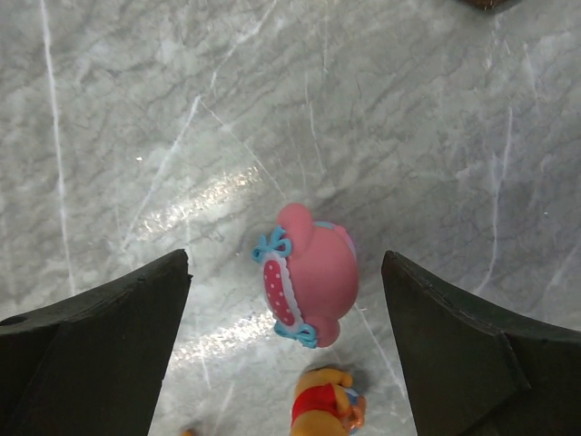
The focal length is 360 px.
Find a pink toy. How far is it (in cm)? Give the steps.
Pixel: (307, 259)
Endpoints: (253, 251), (354, 301)
Size in the image = √((354 − 253)² + (301 − 251)²) = 113 px
Actual size ≈ 4.5 cm
Distance from the camera = focal length × actual size / size in the image = 360 × 4.5 / 113 = 14.3 cm
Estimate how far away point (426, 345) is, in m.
0.099
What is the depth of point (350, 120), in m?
0.174
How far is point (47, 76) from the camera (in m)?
0.193
